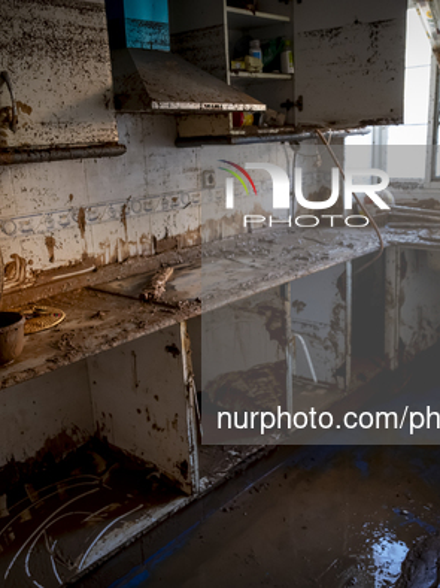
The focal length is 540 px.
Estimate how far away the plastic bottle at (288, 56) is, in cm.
288.1
